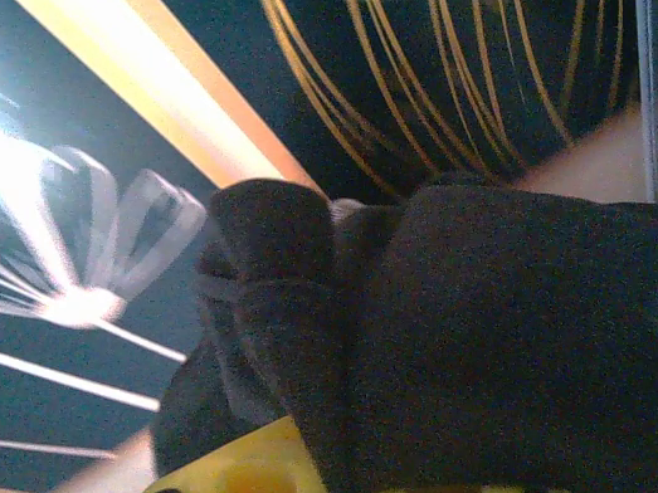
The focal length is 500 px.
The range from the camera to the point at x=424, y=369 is 3 in.
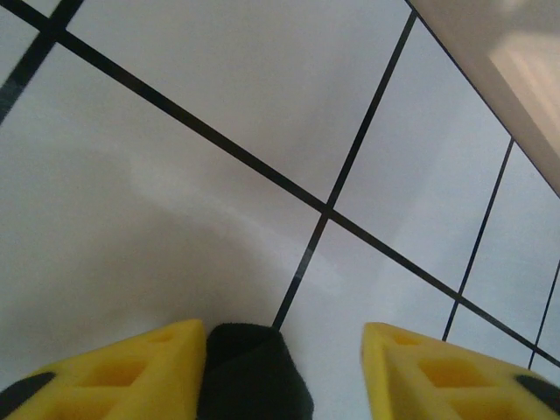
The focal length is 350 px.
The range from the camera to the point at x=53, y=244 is 3 in.
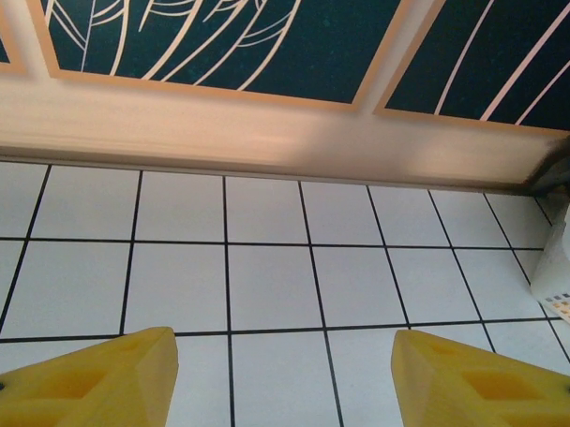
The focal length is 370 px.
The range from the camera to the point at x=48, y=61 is 13 in.
